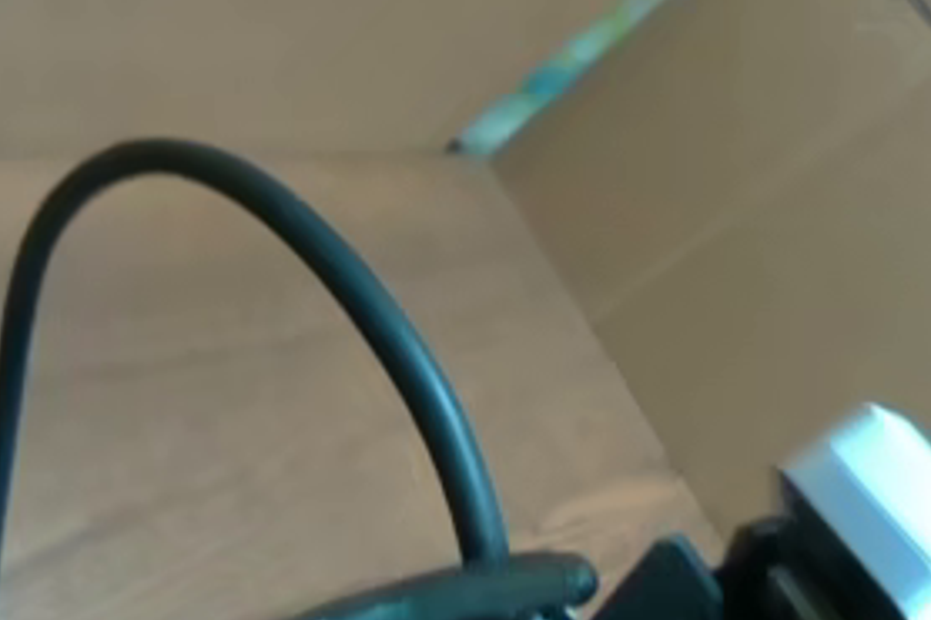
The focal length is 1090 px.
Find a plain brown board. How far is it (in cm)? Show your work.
Position in the image: (788, 48)
Endpoints: (651, 25), (769, 183)
Apparent span = sqrt((769 - 651)^2 + (183 - 25)^2) = 197 px
Physical span: about 19.9 cm
Distance = focal length * physical span / apparent span = 1090 * 19.9 / 197 = 110.1 cm
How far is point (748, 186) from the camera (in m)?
1.038
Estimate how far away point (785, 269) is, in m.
1.024
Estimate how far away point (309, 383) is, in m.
0.801
